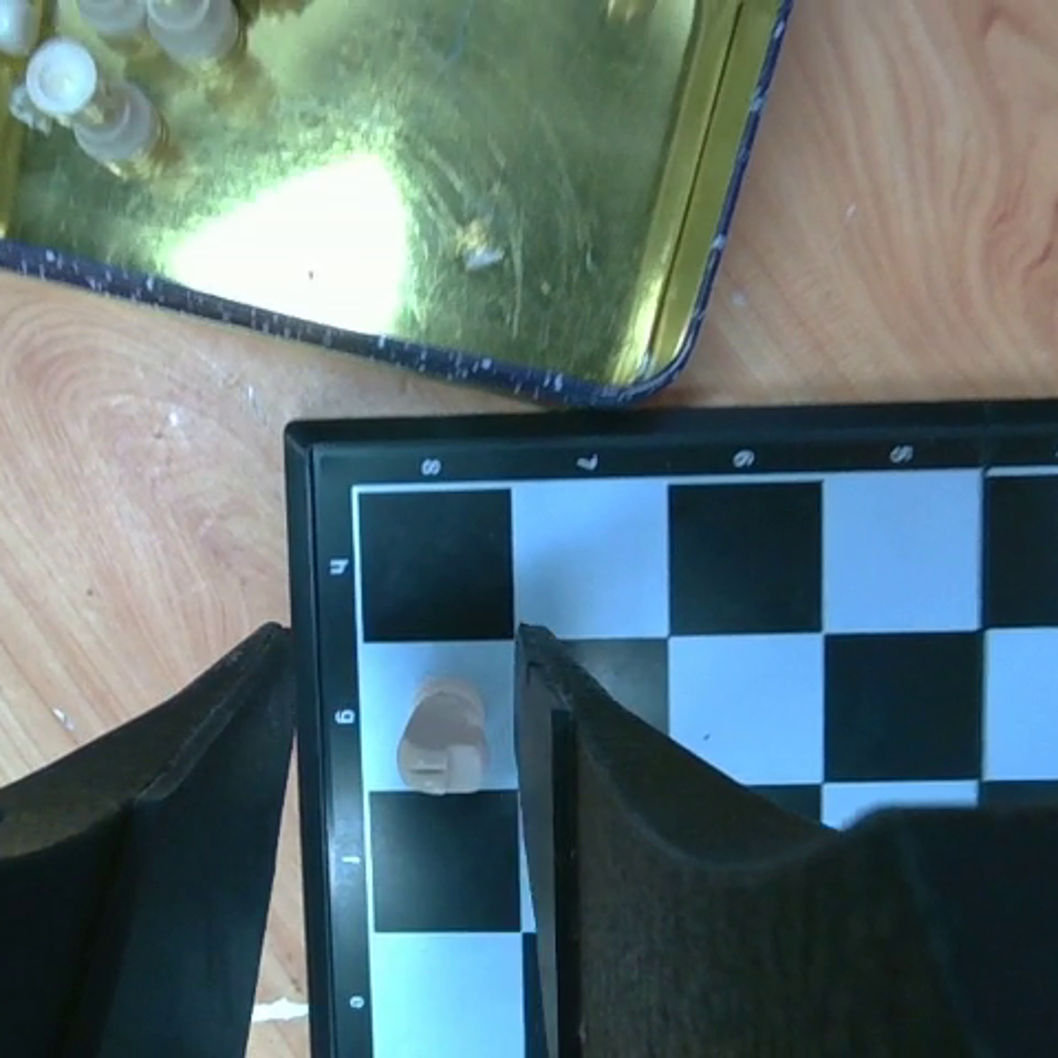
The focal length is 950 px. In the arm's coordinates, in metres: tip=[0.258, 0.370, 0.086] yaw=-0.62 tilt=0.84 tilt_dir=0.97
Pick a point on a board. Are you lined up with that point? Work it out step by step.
Board: at (1017, 605)
Going straight down, the gripper lands at: (419, 610)
Gap right in the image ≈ 0.122 m
Gap up in the image ≈ 0.001 m
Image right, in the arm's axes = (cos(yaw), sin(yaw)) = (cos(-0.62), sin(-0.62)) = (0.814, -0.581)
Image up, in the arm's axes = (-sin(yaw), cos(yaw)) = (0.581, 0.814)
Move = gap right × image right + gap up × image up = 0.122 × (0.814, -0.581) + 0.001 × (0.581, 0.814) = (0.100, -0.070) m
Target = tip + move = (0.258, 0.370) + (0.100, -0.070) = (0.358, 0.300) m
Distance to move = √(0.100² + (-0.070)²) = 0.122 m
Lined up (within 0.02 m)? 0.122 ≥ 0.02, so no
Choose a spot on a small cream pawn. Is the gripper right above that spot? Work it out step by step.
Small cream pawn: at (446, 743)
Going straight down, the gripper lands at: (419, 610)
Gap right in the image ≈ 0.006 m
Gap up in the image ≈ -0.019 m
Image right, in the arm's axes = (cos(yaw), sin(yaw)) = (cos(-0.62), sin(-0.62)) = (0.814, -0.581)
Image up, in the arm's axes = (-sin(yaw), cos(yaw)) = (0.581, 0.814)
Move = gap right × image right + gap up × image up = 0.006 × (0.814, -0.581) + (-0.019) × (0.581, 0.814) = (-0.006, -0.019) m
Target = tip + move = (0.258, 0.370) + (-0.006, -0.019) = (0.252, 0.351) m
Distance to move = √((-0.006)² + (-0.019)²) = 0.01992 m
Lined up (within 0.02 m)? 0.01992 < 0.02, so yes
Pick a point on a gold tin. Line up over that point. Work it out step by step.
Gold tin: at (426, 197)
Going straight down, the gripper lands at: (419, 610)
Gap right in the image ≈ 0.001 m
Gap up in the image ≈ 0.088 m
Image right, in the arm's axes = (cos(yaw), sin(yaw)) = (cos(-0.62), sin(-0.62)) = (0.814, -0.581)
Image up, in the arm's axes = (-sin(yaw), cos(yaw)) = (0.581, 0.814)
Move = gap right × image right + gap up × image up = 0.001 × (0.814, -0.581) + 0.088 × (0.581, 0.814) = (0.052, 0.071) m
Target = tip + move = (0.258, 0.370) + (0.052, 0.071) = (0.310, 0.441) m
Distance to move = √(0.052² + 0.071²) = 0.088 m
Lined up before the move (within 0.02 m)? 0.088 ≥ 0.02, so no
